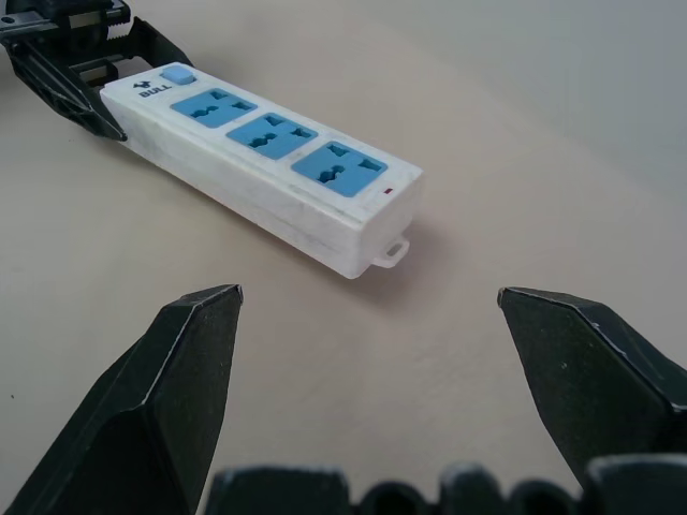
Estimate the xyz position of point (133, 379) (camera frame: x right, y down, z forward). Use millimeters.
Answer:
(-30, 18, 61)

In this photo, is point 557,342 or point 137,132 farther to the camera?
point 137,132

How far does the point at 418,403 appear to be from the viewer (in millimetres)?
186

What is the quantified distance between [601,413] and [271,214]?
0.17 m

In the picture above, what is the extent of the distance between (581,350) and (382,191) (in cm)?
13.6

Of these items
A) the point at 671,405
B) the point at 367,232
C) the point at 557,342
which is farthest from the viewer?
the point at 367,232

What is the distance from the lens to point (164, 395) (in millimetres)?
61

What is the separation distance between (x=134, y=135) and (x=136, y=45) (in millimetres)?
94

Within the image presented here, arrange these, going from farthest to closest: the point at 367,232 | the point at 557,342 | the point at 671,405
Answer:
the point at 367,232 → the point at 557,342 → the point at 671,405

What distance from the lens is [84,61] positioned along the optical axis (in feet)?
0.88

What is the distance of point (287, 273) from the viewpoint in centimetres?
22.6

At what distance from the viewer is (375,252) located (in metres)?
0.20

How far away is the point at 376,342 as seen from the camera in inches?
8.11

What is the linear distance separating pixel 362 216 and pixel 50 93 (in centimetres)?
19.7

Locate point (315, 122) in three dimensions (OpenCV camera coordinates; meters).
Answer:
(-0.013, -0.075, 0.235)

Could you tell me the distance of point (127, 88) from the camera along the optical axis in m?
0.24

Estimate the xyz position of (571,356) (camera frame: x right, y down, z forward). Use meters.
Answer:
(0.042, 0.018, 0.075)

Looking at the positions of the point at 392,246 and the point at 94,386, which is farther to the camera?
the point at 392,246

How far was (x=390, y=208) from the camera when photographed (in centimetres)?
19.7

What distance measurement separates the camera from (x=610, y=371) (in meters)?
0.07

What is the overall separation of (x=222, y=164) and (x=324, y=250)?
2.66 inches

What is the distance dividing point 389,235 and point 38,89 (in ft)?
0.72

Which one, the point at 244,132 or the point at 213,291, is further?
the point at 244,132
